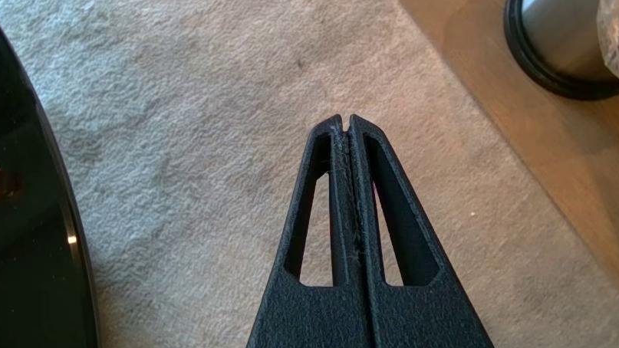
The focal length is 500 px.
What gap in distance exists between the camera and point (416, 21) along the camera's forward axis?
76.2 centimetres

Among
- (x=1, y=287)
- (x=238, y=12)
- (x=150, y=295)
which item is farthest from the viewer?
(x=238, y=12)

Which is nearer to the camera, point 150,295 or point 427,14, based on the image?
point 150,295

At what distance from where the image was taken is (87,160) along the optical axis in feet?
2.325

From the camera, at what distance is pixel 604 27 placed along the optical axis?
46.0cm

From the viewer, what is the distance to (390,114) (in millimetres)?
731

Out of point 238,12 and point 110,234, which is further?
point 238,12

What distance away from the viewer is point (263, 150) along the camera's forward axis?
28.22 inches

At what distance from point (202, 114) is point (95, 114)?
156 millimetres

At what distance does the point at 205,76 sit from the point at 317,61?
6.65 inches

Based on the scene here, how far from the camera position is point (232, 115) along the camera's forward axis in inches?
28.59

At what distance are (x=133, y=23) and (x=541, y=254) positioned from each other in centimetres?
68.2

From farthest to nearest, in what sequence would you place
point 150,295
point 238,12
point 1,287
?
point 238,12
point 150,295
point 1,287

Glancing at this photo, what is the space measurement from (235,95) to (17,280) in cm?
50.8

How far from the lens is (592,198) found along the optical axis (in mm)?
713

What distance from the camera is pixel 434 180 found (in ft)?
2.339

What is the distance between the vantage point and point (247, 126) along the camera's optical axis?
0.723 metres

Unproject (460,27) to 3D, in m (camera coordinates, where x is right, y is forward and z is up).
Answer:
(0.231, 0.763, 0.225)

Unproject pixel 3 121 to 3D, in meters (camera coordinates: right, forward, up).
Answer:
(-0.170, 0.273, 0.029)

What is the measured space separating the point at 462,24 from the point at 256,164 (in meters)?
0.381

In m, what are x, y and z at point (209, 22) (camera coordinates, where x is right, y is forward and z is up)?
(-0.152, 0.754, 0.230)
